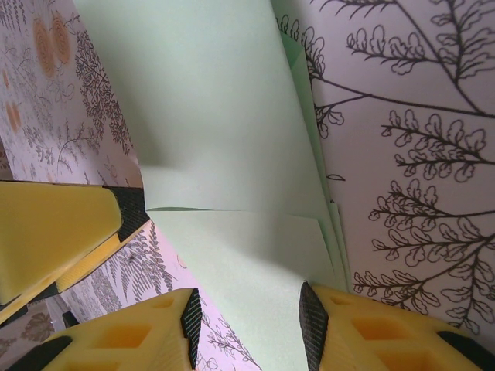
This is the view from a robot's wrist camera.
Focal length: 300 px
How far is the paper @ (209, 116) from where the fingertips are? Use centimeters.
approx. 6.1 cm
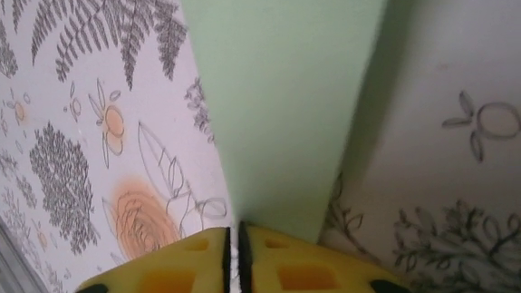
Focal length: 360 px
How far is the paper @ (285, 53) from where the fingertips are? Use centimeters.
approx. 5.2 cm
